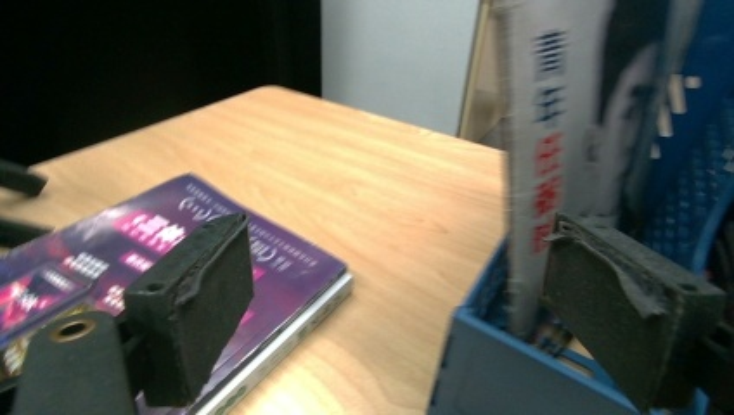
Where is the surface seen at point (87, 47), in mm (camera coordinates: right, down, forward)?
(-892, -514, 1196)

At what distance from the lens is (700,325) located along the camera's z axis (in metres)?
0.060

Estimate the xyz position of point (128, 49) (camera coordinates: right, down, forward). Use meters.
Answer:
(-0.826, -0.553, 1.301)

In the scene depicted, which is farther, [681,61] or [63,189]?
[63,189]

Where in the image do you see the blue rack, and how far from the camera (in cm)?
(509, 363), 14.7 cm

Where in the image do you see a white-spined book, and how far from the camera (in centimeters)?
(535, 130), 14.8 centimeters

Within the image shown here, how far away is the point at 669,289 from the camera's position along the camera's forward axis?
62 millimetres

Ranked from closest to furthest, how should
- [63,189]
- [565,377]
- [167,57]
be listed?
[565,377] < [63,189] < [167,57]

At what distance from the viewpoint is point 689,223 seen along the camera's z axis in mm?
226

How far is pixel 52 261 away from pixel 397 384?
0.246 metres

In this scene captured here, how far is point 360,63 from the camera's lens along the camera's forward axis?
1688 millimetres

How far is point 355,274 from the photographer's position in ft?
0.958

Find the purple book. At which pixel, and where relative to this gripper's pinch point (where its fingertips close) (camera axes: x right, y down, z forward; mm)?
(130, 251), offset (-178, 25, 157)

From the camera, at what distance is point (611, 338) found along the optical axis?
0.074 metres

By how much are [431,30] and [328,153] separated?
1.201 meters

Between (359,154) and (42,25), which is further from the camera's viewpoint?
(42,25)

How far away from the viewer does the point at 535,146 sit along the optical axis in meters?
0.151

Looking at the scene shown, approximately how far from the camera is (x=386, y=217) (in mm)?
351

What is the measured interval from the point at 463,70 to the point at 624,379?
1.519 metres

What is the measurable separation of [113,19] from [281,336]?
1.440 meters
